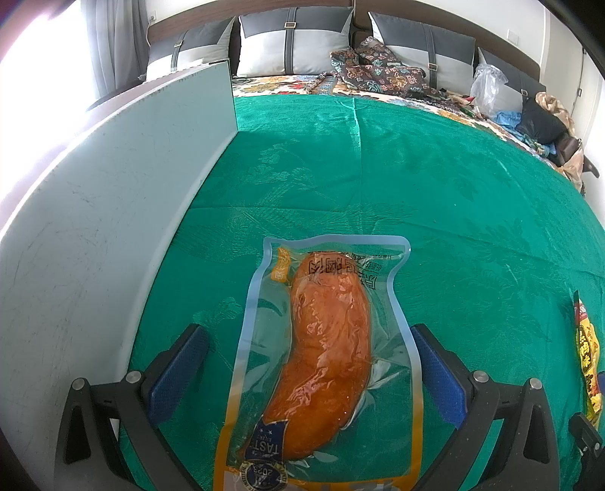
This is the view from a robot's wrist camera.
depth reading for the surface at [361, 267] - 13.0 cm
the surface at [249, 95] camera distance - 59.3 cm
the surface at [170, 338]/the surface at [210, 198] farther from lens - the surface at [210, 198]
